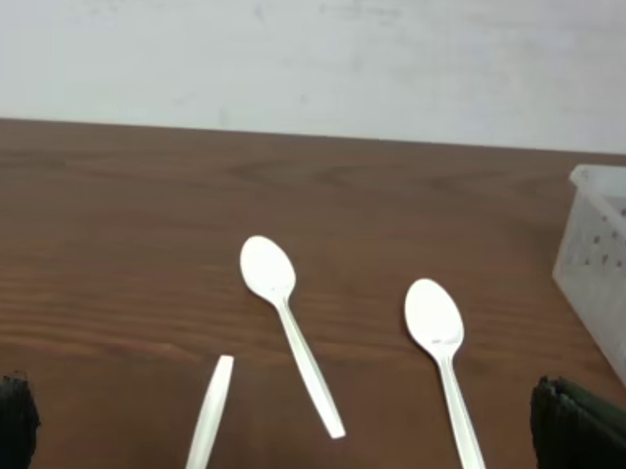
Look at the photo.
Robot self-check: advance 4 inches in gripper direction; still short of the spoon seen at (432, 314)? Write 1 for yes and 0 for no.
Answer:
1
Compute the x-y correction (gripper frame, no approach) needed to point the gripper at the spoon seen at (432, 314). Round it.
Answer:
right by 4 inches; down by 6 inches
